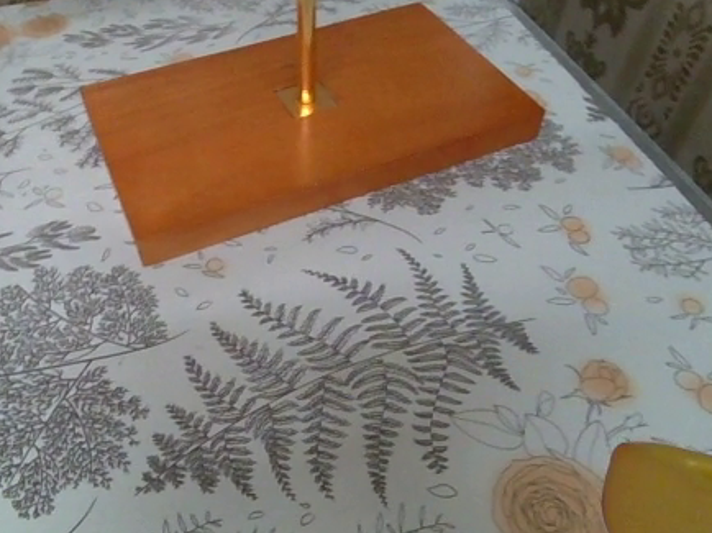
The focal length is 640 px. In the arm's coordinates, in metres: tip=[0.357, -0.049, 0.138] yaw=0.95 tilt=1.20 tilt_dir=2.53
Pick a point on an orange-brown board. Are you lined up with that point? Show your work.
Orange-brown board: pixel (309, 140)
Going straight down, the gripper lands: below the image
Offset right in the image ≈ 0.011 m
Offset up in the image ≈ 0.210 m
Image right, in the arm's axes = (cos(yaw), sin(yaw)) = (cos(0.95), sin(0.95)) = (0.582, 0.813)
Image up, in the arm's axes = (-sin(yaw), cos(yaw)) = (-0.813, 0.582)
Move = offset right · image right + offset up · image up = 0.011 · (0.582, 0.813) + 0.210 · (-0.813, 0.582) = (-0.164, 0.131) m
Goal = tip + move = (0.357, -0.049) + (-0.164, 0.131) = (0.193, 0.082) m
Length of the move = √((-0.164)² + 0.131²) = 0.210 m
Lined up (within 0.02 m)? 0.210 ≥ 0.02, so no
